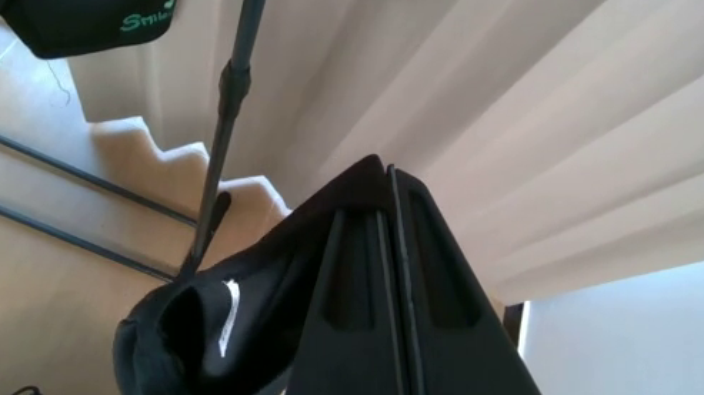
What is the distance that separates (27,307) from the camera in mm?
1080

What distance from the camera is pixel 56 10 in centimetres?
59.7

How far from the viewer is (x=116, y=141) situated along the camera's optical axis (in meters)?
1.31

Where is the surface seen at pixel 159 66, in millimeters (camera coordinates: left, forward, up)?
(427, 1023, 292)

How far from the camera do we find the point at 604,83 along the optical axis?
27.43 inches

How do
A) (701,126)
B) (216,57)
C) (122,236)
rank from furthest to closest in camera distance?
(122,236)
(216,57)
(701,126)

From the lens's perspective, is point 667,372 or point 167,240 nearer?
point 667,372

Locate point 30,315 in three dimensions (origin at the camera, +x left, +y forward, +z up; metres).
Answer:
(0.760, 1.077, -0.281)

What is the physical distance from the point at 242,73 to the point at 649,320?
103.1 centimetres

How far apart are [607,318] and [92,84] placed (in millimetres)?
1401

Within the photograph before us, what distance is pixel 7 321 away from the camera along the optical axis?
105.5cm

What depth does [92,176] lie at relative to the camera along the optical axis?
4.062ft

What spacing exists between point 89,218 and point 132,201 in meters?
0.11

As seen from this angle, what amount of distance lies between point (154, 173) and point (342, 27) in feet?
2.61

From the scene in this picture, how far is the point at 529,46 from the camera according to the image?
0.68 m

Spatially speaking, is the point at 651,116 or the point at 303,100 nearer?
the point at 651,116

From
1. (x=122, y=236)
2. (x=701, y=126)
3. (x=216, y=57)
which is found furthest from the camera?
(x=122, y=236)

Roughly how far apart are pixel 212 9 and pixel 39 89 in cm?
76.4

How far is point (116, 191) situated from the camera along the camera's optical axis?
4.091 ft

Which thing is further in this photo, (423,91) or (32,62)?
(32,62)

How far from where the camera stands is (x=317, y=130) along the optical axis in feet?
3.53

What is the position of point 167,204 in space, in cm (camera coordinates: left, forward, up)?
(51.8, 130.0, -2.0)

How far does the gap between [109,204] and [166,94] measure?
1.155ft
